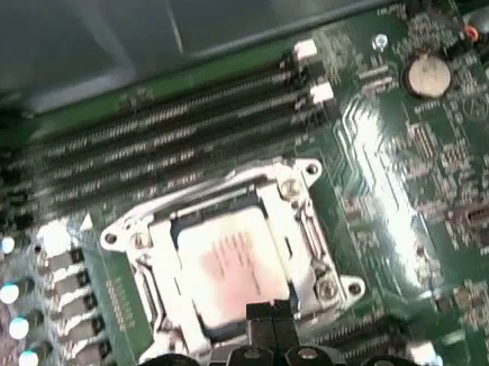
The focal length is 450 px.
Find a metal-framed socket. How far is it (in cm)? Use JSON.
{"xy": [136, 241], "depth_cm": 19.3}
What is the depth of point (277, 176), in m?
0.199
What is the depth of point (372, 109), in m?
0.208
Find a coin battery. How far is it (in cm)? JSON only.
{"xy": [428, 75], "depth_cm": 20.5}
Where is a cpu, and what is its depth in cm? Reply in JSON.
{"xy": [229, 266], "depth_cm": 18.9}
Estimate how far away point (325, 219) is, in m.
0.201
